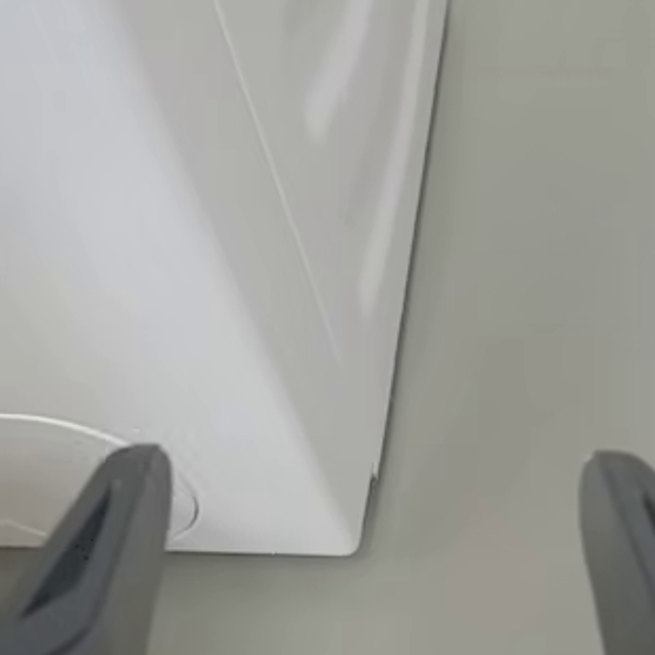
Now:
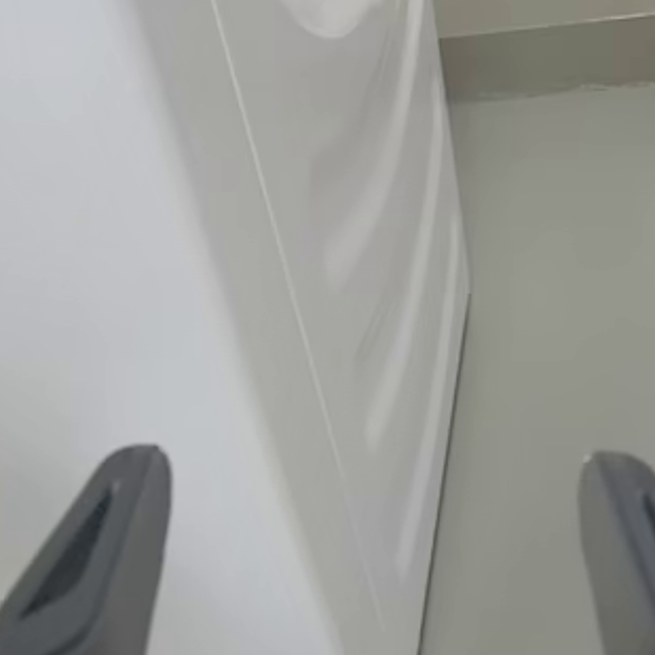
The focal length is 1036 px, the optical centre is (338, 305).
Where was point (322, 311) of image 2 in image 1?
out of view
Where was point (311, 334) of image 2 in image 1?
out of view
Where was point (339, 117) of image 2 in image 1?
out of view
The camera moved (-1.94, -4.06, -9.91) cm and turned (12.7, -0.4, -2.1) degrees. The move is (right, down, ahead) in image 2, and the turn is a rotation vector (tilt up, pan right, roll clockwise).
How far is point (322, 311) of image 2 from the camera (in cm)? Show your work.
In image 1: out of view, so can't triangulate
Estimated depth ≈ 39.5 cm
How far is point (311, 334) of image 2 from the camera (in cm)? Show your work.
In image 1: out of view, so can't triangulate
Estimated depth ≈ 37.9 cm
